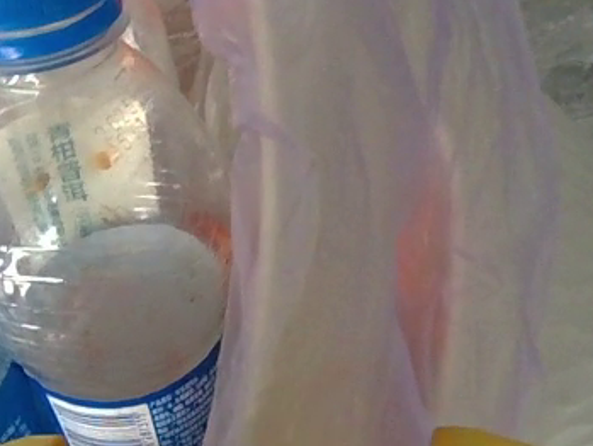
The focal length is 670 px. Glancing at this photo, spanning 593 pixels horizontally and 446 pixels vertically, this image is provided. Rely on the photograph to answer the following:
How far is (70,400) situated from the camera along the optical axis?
0.470 feet

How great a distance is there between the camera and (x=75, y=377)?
0.14 m

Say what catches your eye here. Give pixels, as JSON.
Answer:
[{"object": "blue-capped bottle", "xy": [80, 263]}]

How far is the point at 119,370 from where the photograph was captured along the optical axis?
0.455 ft

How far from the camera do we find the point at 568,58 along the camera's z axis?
1.200 ft

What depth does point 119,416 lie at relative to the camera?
0.474ft
